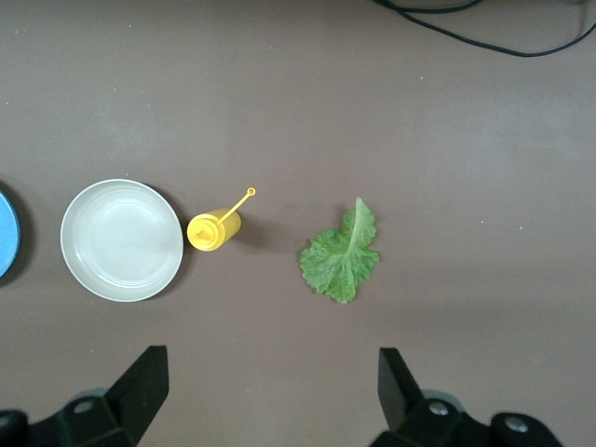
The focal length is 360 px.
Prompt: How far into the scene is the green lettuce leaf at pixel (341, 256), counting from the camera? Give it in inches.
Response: 22.6

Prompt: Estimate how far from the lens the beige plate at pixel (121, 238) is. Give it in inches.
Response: 23.1

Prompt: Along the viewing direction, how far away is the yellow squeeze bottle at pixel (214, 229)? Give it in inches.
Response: 17.2

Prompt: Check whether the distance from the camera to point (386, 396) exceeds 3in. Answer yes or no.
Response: yes

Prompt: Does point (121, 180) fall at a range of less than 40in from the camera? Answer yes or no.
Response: yes

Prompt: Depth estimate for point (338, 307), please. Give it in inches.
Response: 23.8

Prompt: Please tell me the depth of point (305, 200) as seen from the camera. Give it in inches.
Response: 23.0

